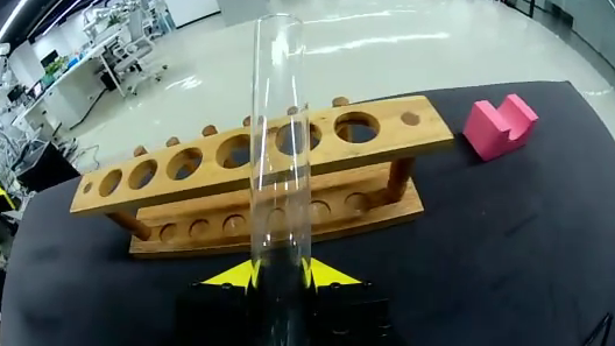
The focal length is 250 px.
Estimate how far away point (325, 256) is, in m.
0.159
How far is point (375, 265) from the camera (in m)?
0.148
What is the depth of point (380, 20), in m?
2.406
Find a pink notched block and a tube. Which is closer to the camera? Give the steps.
Pink notched block: at (494, 131), depth ≈ 15.3 cm
Tube: at (278, 125), depth ≈ 9.5 cm
Compare the depths: 9.5 < 15.3
Answer: tube
